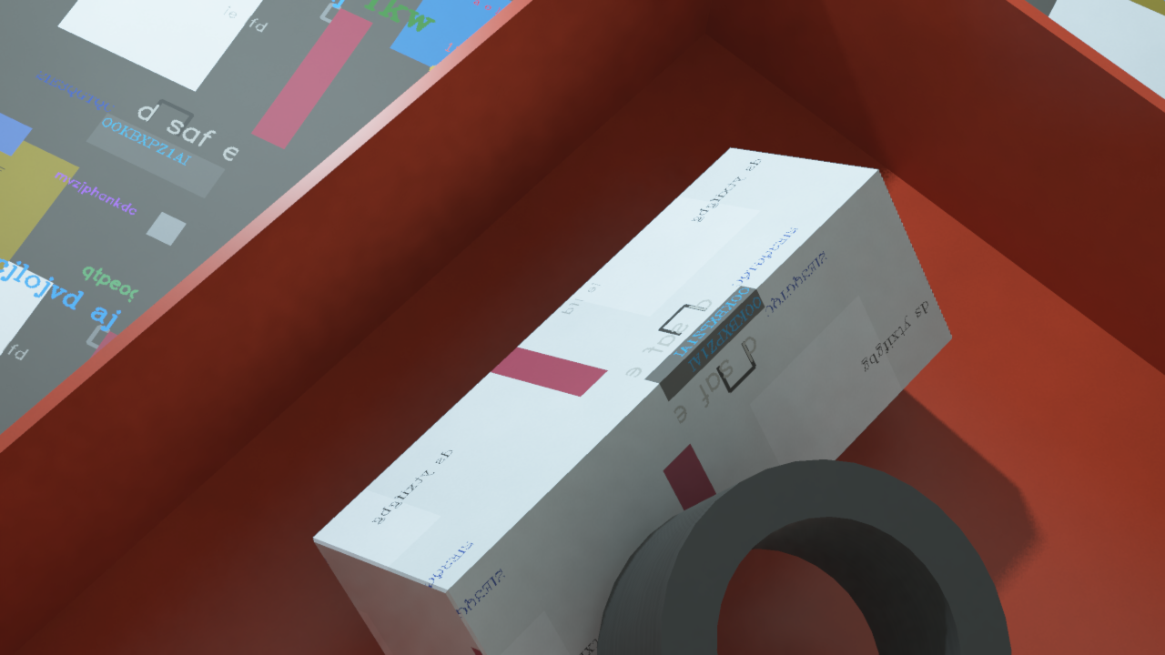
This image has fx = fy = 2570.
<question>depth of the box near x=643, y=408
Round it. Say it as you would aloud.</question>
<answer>seventy-five centimetres</answer>
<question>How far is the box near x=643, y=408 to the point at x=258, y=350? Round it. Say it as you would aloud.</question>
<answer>thirteen centimetres</answer>
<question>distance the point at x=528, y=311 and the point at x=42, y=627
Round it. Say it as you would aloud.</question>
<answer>nineteen centimetres</answer>
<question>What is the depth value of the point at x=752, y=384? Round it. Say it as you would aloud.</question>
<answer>seventy-eight centimetres</answer>
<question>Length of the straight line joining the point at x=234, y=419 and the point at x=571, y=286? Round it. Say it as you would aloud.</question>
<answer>thirteen centimetres</answer>
